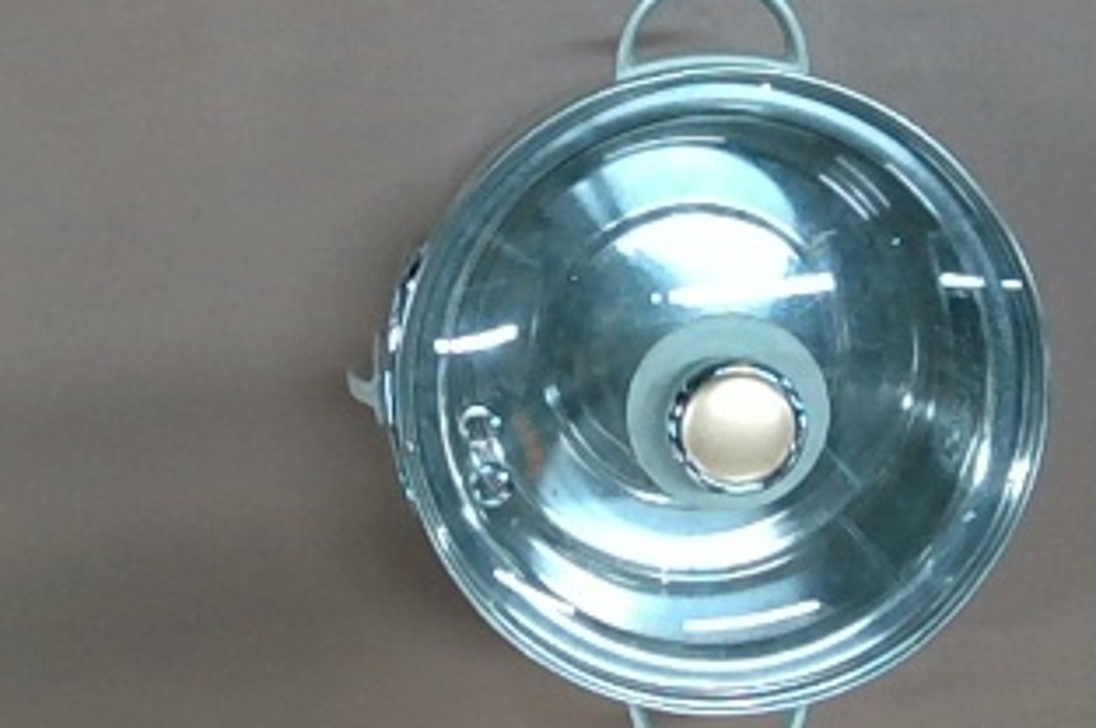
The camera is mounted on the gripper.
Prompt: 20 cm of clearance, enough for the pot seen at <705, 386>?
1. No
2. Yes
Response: 1. No

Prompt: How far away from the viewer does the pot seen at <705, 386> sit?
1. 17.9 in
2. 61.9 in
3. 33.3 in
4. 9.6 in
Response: 1. 17.9 in

